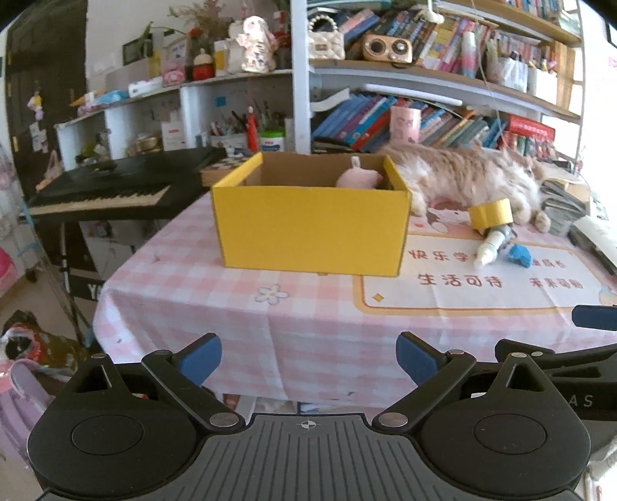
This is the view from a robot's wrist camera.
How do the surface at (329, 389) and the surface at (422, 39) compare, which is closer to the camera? I'd say the surface at (329, 389).
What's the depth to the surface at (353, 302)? About 0.329 m.
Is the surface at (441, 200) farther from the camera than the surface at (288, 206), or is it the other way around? It would be the surface at (441, 200).
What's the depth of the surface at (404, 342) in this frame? 0.125 m.
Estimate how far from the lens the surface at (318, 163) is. Around 0.495 m.
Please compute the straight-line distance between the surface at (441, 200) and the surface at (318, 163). Close to 0.309 m.
